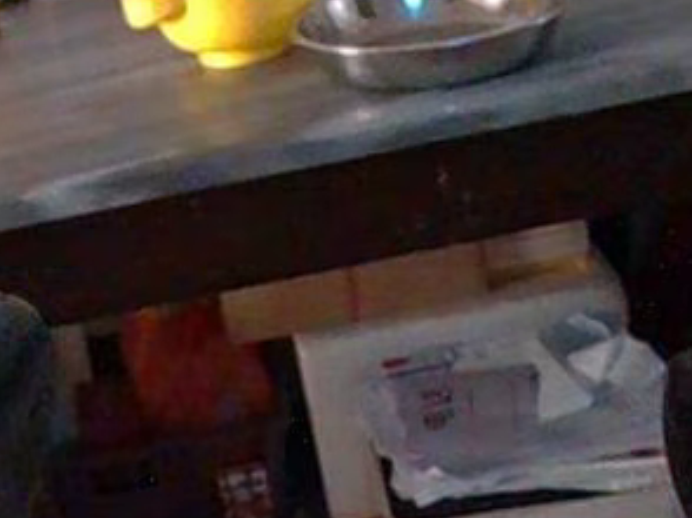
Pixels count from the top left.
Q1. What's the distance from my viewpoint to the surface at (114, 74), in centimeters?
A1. About 61.9 cm.

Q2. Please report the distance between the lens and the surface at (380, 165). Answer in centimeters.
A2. About 49.4 cm.

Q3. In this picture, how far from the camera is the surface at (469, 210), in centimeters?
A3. About 53.0 cm.

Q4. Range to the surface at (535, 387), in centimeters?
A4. About 98.1 cm.

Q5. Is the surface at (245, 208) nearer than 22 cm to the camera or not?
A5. No.

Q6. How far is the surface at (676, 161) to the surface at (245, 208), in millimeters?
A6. About 233 mm.

